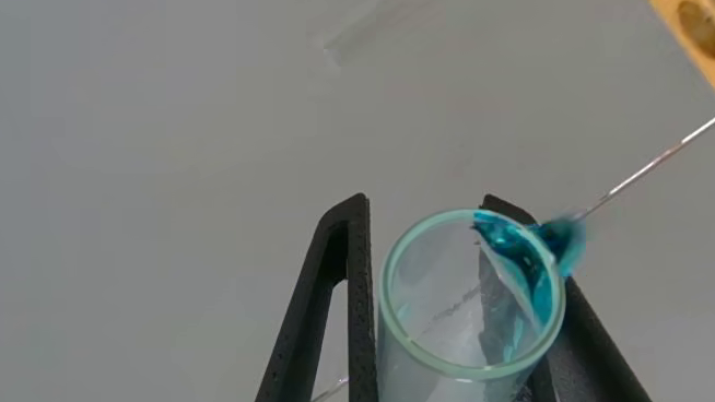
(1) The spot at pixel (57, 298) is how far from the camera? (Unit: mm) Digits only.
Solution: 469
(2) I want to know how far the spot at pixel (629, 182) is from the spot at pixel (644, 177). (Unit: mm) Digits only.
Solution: 9
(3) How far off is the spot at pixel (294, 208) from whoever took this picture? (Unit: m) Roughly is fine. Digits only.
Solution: 0.45
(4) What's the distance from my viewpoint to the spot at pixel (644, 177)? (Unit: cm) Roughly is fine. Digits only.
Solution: 42
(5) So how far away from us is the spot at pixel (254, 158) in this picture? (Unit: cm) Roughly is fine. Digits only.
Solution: 45
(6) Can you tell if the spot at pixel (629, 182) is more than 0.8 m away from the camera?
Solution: No
